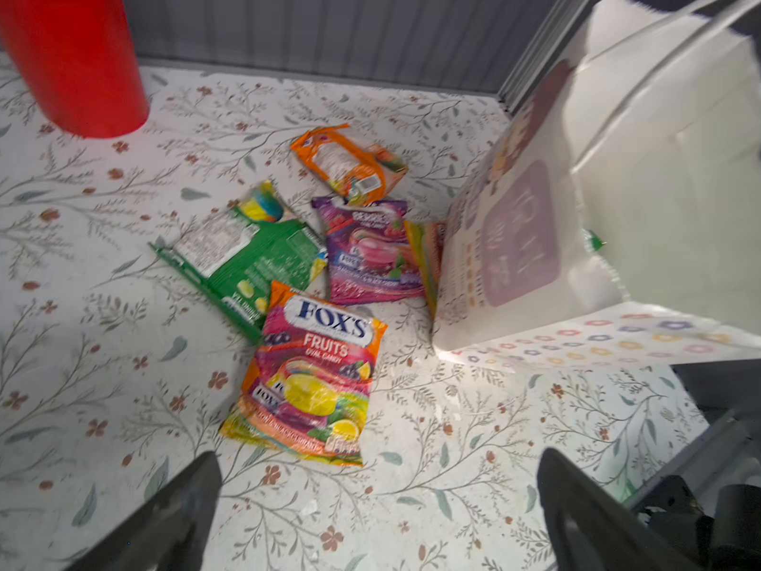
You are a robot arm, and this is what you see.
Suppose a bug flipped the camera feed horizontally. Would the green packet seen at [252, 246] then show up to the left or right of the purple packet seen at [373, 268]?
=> Right.
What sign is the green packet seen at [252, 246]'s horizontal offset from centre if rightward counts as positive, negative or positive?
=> Negative.
